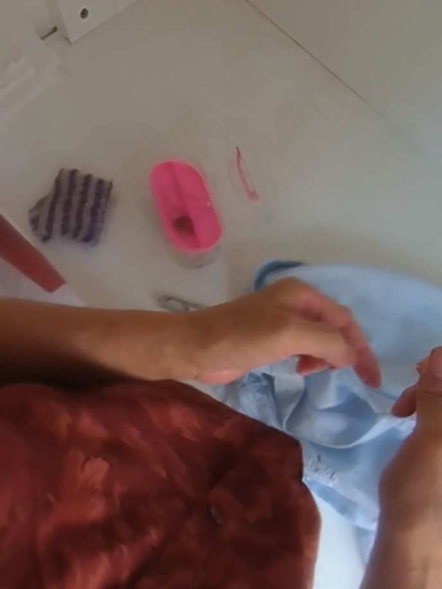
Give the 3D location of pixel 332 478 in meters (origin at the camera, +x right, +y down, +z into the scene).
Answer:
(0.124, 0.205, 0.471)

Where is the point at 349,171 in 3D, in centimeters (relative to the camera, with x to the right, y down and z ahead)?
(20.2, -19.4, 66.8)

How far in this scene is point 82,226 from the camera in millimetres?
566

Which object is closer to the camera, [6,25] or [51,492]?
[51,492]

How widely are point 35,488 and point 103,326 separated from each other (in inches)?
4.59

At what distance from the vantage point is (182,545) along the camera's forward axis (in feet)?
0.714

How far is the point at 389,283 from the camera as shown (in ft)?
1.803

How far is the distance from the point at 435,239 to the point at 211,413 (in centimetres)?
48.1

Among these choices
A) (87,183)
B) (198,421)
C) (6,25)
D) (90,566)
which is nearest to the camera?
(90,566)

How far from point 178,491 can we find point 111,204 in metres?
0.441

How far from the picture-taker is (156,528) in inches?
8.51

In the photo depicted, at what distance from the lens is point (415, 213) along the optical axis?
0.636 m

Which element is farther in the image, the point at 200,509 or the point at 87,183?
the point at 87,183

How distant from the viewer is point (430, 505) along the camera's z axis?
21.7 centimetres

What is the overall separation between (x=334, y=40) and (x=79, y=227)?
51.2 centimetres

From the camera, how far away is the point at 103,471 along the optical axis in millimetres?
211

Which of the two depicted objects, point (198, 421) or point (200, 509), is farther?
point (198, 421)

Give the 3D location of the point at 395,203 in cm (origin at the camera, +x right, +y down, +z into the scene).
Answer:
(26.5, -13.8, 64.6)

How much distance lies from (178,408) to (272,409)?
0.252 meters

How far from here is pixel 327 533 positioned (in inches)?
19.27

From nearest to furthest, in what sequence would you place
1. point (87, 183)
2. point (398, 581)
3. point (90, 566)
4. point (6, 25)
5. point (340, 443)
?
point (90, 566)
point (398, 581)
point (340, 443)
point (87, 183)
point (6, 25)

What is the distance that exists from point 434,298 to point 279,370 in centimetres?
23.0

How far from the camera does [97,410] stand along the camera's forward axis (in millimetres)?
238
